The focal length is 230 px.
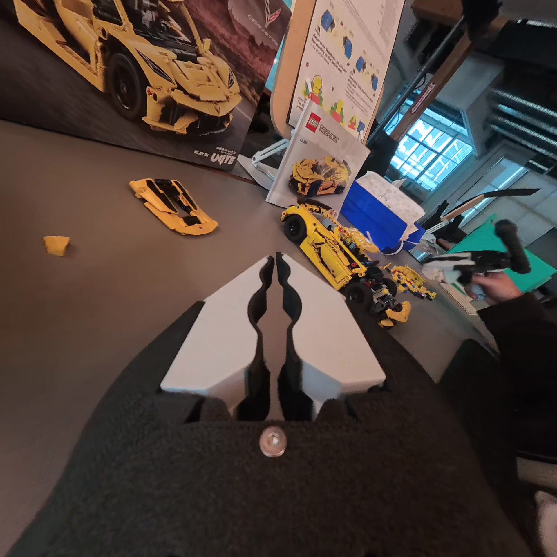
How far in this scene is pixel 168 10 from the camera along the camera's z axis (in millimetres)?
272

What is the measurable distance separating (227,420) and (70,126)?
0.395 m

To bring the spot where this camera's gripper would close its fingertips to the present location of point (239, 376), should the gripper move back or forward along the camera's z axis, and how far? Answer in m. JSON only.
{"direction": "back", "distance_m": 0.086}

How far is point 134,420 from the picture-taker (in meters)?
0.057

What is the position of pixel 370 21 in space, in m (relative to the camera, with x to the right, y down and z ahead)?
(0.193, -0.537, 0.489)

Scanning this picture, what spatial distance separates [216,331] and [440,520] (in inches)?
2.68

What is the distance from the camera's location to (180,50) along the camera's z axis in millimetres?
303

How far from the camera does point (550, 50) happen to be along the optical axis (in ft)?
8.281

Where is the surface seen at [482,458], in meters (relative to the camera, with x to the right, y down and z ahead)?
(0.206, 0.182, 0.237)

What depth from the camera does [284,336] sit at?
9.56 inches

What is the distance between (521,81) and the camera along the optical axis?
408.8 cm

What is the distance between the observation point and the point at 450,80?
4576 mm

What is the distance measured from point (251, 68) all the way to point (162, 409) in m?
0.494

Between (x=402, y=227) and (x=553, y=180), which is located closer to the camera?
(x=402, y=227)

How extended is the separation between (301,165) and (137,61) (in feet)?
0.968

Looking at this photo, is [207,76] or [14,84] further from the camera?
[207,76]

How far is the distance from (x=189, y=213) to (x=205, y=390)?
28.7cm

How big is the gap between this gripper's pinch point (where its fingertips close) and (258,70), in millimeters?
410

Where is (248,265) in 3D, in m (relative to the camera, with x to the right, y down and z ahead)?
(-0.038, -0.016, 0.298)

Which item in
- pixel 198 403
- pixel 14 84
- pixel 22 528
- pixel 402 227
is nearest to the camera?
pixel 198 403

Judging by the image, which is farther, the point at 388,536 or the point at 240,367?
the point at 240,367

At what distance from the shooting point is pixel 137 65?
286 millimetres

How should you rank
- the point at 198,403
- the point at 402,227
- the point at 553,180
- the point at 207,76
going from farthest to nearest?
the point at 553,180
the point at 402,227
the point at 207,76
the point at 198,403

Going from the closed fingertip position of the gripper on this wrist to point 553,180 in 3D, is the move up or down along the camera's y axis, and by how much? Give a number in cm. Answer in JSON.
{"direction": "up", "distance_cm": 204.2}

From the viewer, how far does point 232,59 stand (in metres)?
0.351

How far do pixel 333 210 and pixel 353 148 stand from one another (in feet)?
0.509

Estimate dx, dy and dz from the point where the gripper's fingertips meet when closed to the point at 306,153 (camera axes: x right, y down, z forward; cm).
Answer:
(5.7, -23.6, 31.5)
